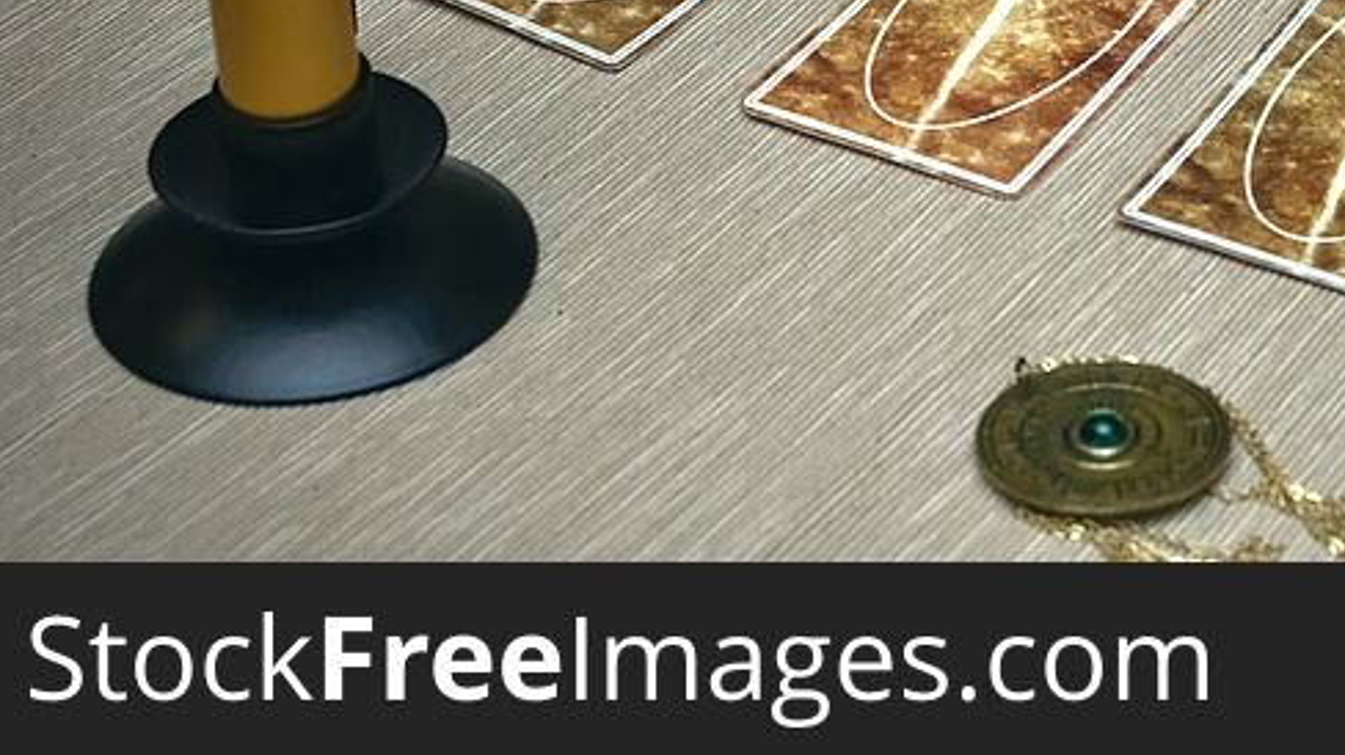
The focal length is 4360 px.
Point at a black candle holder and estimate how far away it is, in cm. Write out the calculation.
Location: (310, 254)
Opposite edges: (89, 293), (525, 216)
Apparent size = sqrt((525 - 89)^2 + (293 - 216)^2) = 443 px
True size ≈ 6.8 cm
Distance = focal length * true size / apparent size = 4360 * 6.8 / 443 = 66.9 cm
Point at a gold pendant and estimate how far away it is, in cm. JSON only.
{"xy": [1139, 464], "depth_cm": 64.6}
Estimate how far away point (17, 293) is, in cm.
68.0
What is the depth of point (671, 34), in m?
0.75
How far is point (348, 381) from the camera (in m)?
0.66
